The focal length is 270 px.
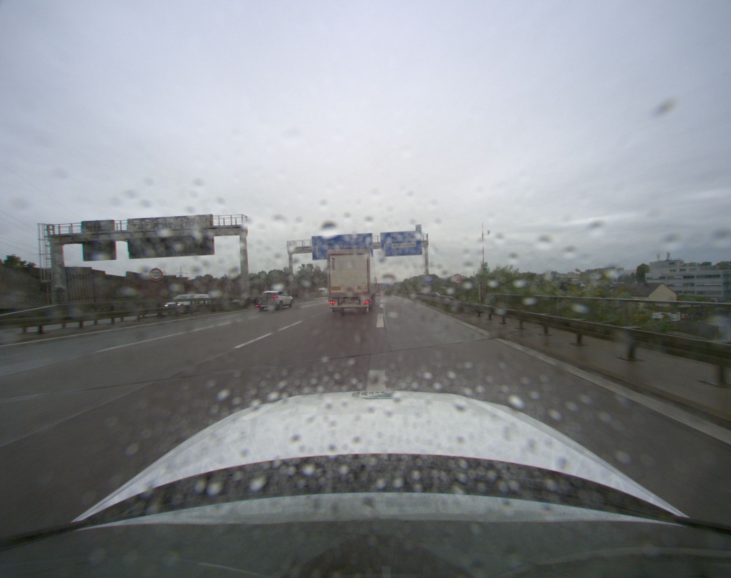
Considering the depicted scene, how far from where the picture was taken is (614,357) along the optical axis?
5.25 meters

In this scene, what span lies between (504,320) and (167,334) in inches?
518

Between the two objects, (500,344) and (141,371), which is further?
(500,344)

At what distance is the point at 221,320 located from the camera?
47.4 ft

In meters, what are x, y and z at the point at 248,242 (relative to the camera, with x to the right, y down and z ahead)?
(-18.17, -6.61, 40.65)

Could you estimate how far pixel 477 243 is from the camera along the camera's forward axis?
1916cm

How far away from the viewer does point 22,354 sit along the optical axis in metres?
7.09

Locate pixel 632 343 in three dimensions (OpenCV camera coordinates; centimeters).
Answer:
(446, 94, 465)

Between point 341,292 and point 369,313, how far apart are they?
197 centimetres

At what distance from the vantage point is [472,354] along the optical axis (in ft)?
19.9

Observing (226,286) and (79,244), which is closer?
(79,244)

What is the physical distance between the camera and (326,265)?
15.6 meters

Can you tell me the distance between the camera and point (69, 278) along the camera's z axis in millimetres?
29647

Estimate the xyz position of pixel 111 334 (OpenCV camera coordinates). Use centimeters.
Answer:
(-986, 176, 1041)

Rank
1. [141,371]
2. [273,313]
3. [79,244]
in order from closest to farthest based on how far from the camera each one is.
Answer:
[141,371] → [273,313] → [79,244]

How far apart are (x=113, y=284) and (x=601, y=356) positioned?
47055 millimetres

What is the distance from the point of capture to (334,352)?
6650 millimetres

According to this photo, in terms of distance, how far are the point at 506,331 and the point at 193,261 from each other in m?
18.5

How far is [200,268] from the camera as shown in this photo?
58.8 ft

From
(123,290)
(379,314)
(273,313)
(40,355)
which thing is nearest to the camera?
(40,355)

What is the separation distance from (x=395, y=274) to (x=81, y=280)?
3714 cm

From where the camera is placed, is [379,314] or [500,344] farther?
[379,314]

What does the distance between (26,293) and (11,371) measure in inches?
1293
